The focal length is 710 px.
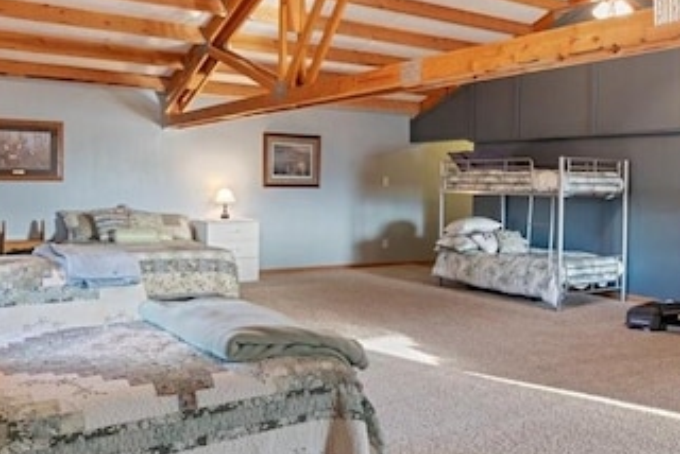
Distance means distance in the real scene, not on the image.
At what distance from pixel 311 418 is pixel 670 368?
3.27 m

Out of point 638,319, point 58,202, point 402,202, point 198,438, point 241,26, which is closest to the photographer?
point 198,438

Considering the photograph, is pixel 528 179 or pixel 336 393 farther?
pixel 528 179

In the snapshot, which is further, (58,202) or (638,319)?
(58,202)

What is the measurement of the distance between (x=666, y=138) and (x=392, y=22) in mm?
3331

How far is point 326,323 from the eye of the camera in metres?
6.47

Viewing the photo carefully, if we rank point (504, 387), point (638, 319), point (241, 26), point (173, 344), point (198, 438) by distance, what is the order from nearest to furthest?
point (198, 438) < point (173, 344) < point (504, 387) < point (638, 319) < point (241, 26)

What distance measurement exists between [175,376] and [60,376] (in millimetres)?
375

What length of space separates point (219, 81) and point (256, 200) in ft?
5.52

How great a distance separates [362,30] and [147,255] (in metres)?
3.75

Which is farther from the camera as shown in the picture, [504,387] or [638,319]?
[638,319]

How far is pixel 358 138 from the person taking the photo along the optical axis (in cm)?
1051

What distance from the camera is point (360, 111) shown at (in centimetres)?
1046

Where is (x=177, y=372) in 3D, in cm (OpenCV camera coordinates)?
(-51, 46, 245)

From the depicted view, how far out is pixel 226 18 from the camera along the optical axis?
23.9ft

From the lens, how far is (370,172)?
10.7 m

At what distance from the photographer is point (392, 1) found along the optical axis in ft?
24.0

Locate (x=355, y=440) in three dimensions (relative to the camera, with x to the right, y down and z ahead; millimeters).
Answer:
(65, 687, 2407)

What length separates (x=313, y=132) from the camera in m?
10.2

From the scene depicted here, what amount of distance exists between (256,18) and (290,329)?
563 cm

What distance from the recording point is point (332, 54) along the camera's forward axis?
8.60m

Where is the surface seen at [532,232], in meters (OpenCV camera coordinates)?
(2.49, 0.07, 8.92)

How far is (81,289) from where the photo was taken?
5082 millimetres
